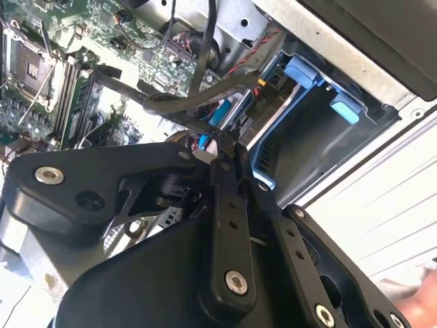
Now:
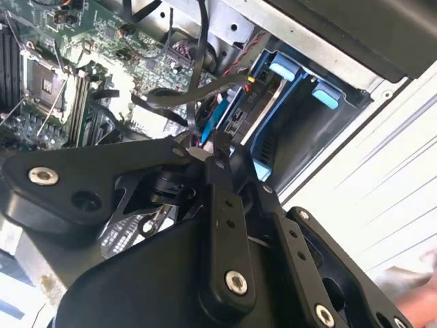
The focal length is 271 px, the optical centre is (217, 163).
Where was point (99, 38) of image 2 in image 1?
[92, 23]
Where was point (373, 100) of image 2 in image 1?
[400, 118]
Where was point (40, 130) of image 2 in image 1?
[23, 117]
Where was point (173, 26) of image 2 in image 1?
[175, 16]
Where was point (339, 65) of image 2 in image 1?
[367, 77]
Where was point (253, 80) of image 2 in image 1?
[264, 83]
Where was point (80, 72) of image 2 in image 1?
[70, 58]
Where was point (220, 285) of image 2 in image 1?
on the gripper
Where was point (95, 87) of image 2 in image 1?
[86, 76]
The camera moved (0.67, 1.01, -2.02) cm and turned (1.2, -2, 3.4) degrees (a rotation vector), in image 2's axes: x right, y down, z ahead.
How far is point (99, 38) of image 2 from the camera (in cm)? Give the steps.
Match in image 1: (92, 23)
Lens distortion: small
With the camera's turn undone = (92, 23) rotated by (-1.2, 2, -3.4) degrees = (97, 39)
Parallax in x = 97 − 99 = -2 px, too small to triangulate
Estimated depth ≈ 32.5 cm
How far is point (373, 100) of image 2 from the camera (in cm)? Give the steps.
Match in image 1: (400, 118)
Lens distortion: small
With the camera's turn undone = (400, 118) rotated by (-1.2, 2, -3.4) degrees = (410, 112)
Parallax in x = 410 − 373 = 37 px
Pixels from centre = 410 − 217 = 193 px
Depth = (focal length × move right − pixels from centre × move ahead) / parallax = (271 × 0.67 − 193 × (-2.02)) / 37 = (181.57 − (-389.86)) / 37 = 571.43 / 37 = 15.4 cm
